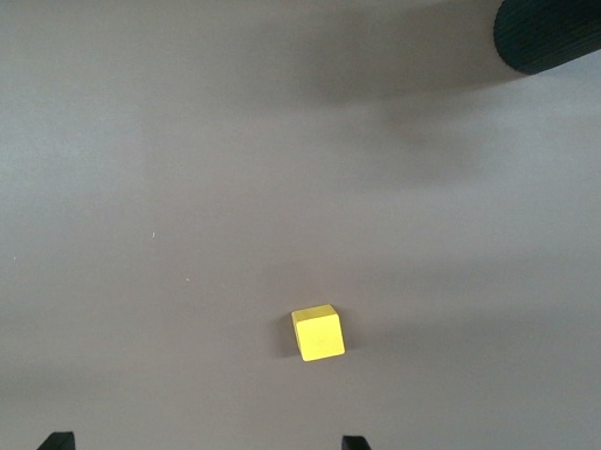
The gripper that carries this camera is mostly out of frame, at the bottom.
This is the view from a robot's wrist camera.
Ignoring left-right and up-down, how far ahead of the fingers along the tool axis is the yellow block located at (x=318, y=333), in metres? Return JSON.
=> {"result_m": 0.356}
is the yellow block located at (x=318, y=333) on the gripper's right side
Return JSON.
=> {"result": true}
